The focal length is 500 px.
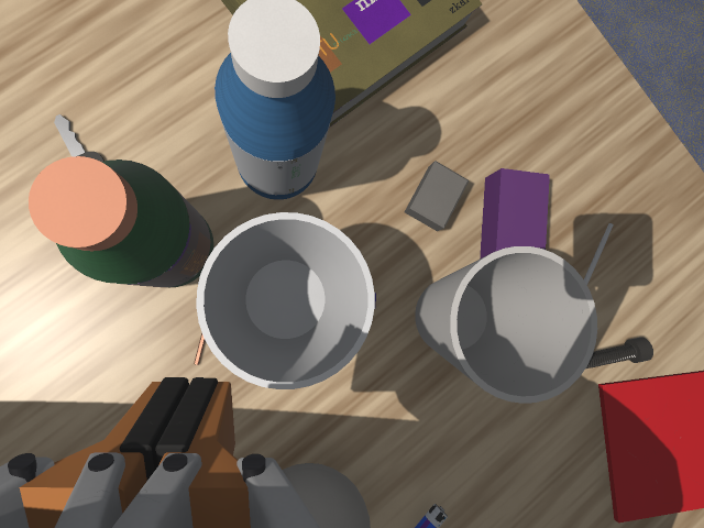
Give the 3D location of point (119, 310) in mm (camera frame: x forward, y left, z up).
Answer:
(293, 135, -27)

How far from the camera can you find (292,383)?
214mm

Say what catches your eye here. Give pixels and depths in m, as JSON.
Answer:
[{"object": "bottle", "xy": [120, 222], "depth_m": 0.165}, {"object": "cup", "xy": [285, 300], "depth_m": 0.302}, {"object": "block", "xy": [437, 196], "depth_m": 0.306}, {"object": "bolt", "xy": [624, 352], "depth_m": 0.322}, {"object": "tile", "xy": [655, 444], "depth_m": 0.329}]

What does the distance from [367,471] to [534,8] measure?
324mm

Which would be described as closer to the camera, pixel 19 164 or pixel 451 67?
pixel 19 164

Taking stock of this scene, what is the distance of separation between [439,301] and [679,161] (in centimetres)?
22.9

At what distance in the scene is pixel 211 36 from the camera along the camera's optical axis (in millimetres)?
311

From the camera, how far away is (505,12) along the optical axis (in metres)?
0.340

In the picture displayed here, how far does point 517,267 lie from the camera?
255 millimetres

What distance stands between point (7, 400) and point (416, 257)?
0.821 ft

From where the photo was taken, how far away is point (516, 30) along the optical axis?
1.115 ft

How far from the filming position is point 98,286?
0.292 metres

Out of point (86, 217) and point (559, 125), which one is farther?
point (559, 125)

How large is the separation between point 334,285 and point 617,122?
23.2 cm

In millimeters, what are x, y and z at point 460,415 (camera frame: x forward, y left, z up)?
(317, -68, -95)

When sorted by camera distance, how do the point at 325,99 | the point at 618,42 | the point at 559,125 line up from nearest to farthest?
the point at 325,99
the point at 559,125
the point at 618,42

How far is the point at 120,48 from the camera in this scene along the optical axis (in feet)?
0.993

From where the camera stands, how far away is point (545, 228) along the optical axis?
307 mm
